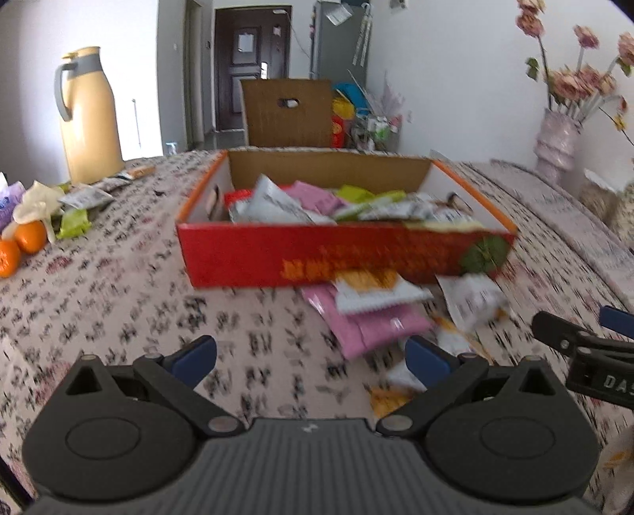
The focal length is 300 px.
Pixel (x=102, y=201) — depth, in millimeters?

~390 millimeters

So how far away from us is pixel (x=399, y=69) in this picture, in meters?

~1.784 meters

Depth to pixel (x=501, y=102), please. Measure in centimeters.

~87.6 centimeters

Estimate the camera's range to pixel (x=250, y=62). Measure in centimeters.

~370.6 centimeters

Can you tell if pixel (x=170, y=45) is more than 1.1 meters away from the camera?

yes

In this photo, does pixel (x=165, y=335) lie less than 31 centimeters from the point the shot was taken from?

yes

